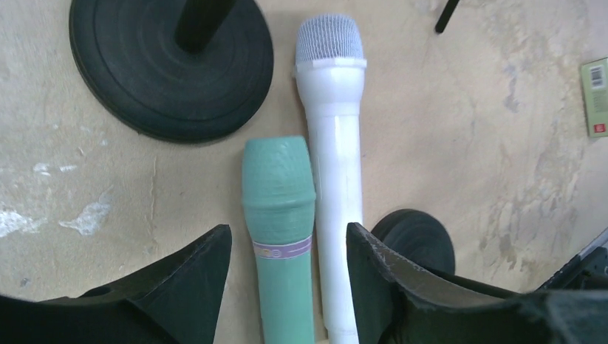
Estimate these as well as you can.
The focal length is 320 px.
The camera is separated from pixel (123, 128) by 0.17 metres.
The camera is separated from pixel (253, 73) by 0.19 metres.
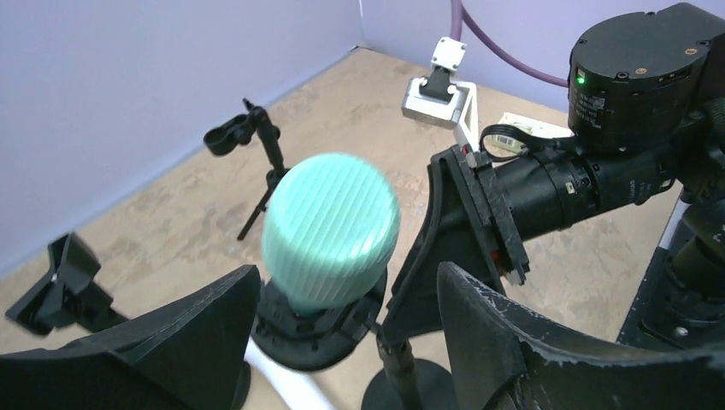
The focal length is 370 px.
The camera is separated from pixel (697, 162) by 0.22 metres.
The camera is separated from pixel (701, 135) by 0.21 metres.
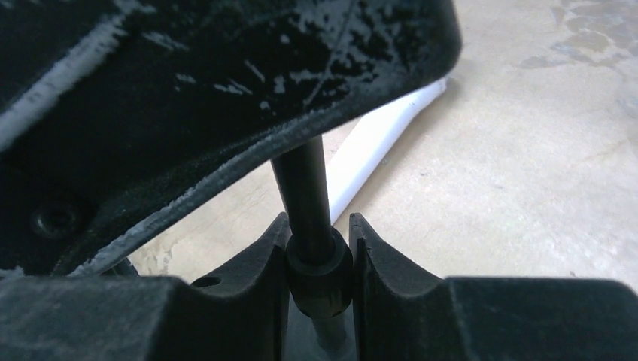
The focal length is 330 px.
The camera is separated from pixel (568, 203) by 0.22 metres.
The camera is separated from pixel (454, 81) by 0.29 metres.
